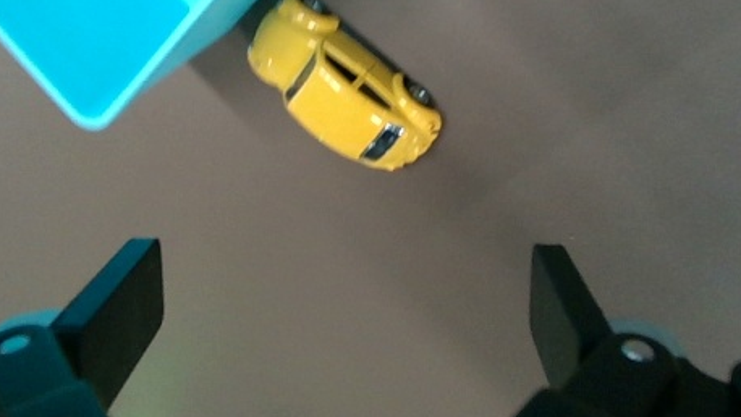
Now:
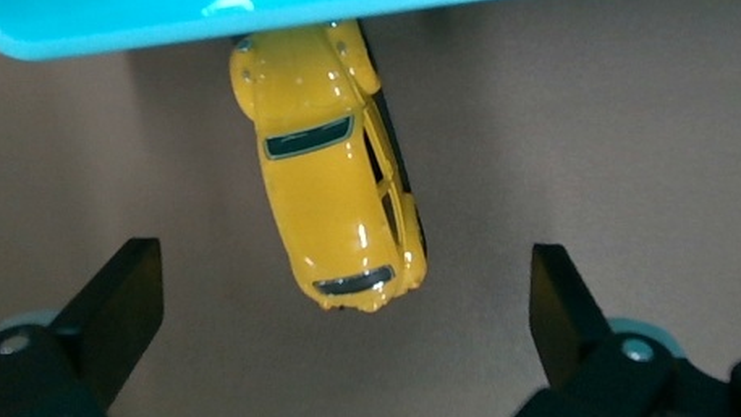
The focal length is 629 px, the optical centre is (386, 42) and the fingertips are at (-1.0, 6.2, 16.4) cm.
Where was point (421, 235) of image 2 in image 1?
[415, 95]
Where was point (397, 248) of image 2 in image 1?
[392, 111]
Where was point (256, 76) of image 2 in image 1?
[266, 61]
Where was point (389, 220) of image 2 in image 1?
[372, 98]
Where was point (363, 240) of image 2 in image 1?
[372, 117]
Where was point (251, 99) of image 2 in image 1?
[270, 73]
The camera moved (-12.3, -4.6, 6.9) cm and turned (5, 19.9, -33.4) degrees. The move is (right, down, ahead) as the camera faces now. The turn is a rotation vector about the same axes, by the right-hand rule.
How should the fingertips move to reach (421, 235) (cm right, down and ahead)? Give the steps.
In image 1: (415, 95)
Lens distortion: small
Corrected for the turn = (415, 95) rotated by (-5, -19.9, 33.4) degrees = (149, 95)
Shift in x = 149 - 421 = -272 px
Pixels from centre = 149 - 386 = -237 px
Depth = (focal length * move right - pixels from centre * move ahead) / shift = (629 * (-12.3) - (-237) * 6.9) / (-272) = (-7736.7 - (-1635.3)) / (-272) = -6101.4 / (-272) = 22.4 cm
Right of the camera = (x - centre x) * depth / focal length = (421 - 386) * 22.4 / 629 = 1.2 cm
Down from the camera = (y - centre y) * depth / focal length = (235 - 42) * 22.4 / 629 = 6.9 cm
From the fingertips = (right, down, depth) - fingertips = (1.2, 6.9, 22.4) - (-1.0, 6.2, 16.4) = (2.2, 0.7, 6.0) cm
If I closed now, would that point be between the fingertips? no
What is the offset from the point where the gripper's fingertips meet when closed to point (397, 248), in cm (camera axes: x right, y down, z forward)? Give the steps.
In image 1: (392, 111)
Lens distortion: small
Corrected for the turn = (392, 111) rotated by (-5, -19.9, 33.4) degrees = (116, 97)
Shift in x = 116 - 397 = -281 px
Pixels from centre = 116 - 386 = -270 px
Depth = (focal length * move right - pixels from centre * move ahead) / shift = (629 * (-12.3) - (-270) * 6.9) / (-281) = (-7736.7 - (-1863)) / (-281) = -5873.7 / (-281) = 20.9 cm
Right of the camera = (x - centre x) * depth / focal length = (397 - 386) * 20.9 / 629 = 0.4 cm
Down from the camera = (y - centre y) * depth / focal length = (248 - 42) * 20.9 / 629 = 6.8 cm
From the fingertips = (right, down, depth) - fingertips = (0.4, 6.8, 20.9) - (-1.0, 6.2, 16.4) = (1.4, 0.6, 4.5) cm
If I closed now, would that point be between the fingertips? no
